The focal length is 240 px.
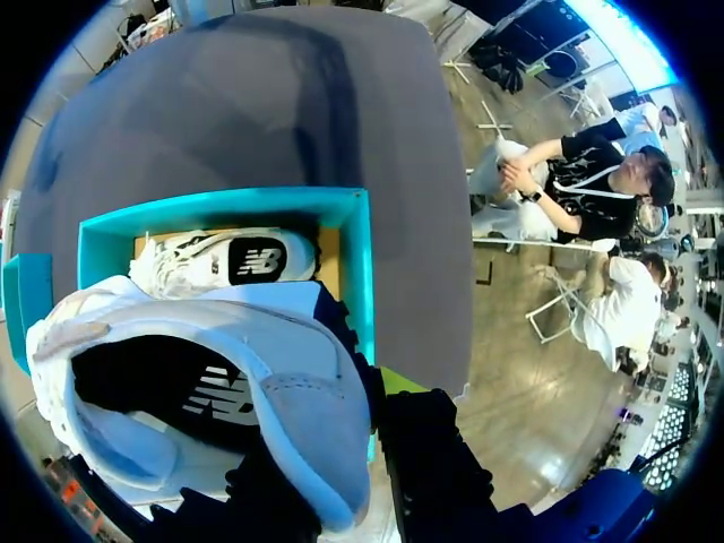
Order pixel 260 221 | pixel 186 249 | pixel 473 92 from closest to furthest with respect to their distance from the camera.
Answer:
pixel 186 249 → pixel 260 221 → pixel 473 92

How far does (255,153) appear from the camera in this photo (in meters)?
0.312

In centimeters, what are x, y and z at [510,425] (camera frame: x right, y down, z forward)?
(131.0, 129.6, 147.4)

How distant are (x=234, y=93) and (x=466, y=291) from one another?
0.561m

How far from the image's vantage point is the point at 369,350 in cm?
21.3

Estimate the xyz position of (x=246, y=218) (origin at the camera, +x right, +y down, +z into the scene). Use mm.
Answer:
(-139, -71, 262)

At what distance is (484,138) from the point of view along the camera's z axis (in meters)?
1.304

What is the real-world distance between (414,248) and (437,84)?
1.271 ft

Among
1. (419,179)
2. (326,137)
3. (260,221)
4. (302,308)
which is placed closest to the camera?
(302,308)

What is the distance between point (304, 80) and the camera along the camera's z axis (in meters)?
0.321

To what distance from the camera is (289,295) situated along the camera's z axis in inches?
4.50

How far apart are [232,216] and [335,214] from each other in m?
0.123

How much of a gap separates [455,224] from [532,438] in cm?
273.5

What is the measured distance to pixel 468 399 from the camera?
1339mm

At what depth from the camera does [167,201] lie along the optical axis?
0.167 meters

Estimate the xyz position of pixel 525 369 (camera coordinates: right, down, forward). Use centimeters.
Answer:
(130.2, 72.8, 145.4)

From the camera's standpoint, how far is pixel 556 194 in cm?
69.5

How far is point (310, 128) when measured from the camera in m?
0.329

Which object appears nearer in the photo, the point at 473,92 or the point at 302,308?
the point at 302,308

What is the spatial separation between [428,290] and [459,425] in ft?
4.994

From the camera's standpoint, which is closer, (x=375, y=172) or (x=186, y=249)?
(x=186, y=249)

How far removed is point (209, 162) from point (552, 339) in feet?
7.804
